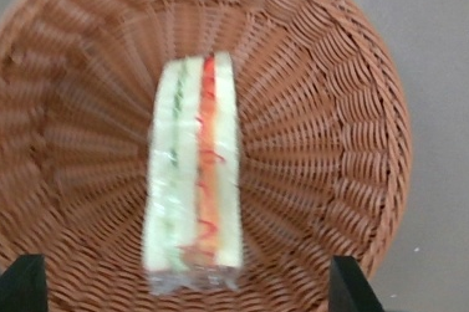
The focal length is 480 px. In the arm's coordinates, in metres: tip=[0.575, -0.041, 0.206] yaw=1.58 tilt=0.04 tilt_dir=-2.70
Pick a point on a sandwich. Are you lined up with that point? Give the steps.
Sandwich: pixel (192, 172)
Going straight down, the gripper lands at: (206, 183)
Error right in the picture ~ -0.008 m
Error up in the picture ~ 0.006 m
Picture right, in the arm's axes = (cos(yaw), sin(yaw)) = (cos(1.58), sin(1.58)) = (-0.009, 1.000)
Picture up, in the arm's axes = (-sin(yaw), cos(yaw)) = (-1.000, -0.009)
Move = error right * picture right + error up * picture up = -0.008 * (-0.009, 1.000) + 0.006 * (-1.000, -0.009) = (-0.006, -0.008) m
Goal = tip + move = (0.575, -0.041) + (-0.006, -0.008) = (0.569, -0.049) m
Distance to move = sqrt((-0.006)**2 + (-0.008)**2) = 0.010 m
Lined up (within 0.02 m)? 0.010 < 0.02, so yes
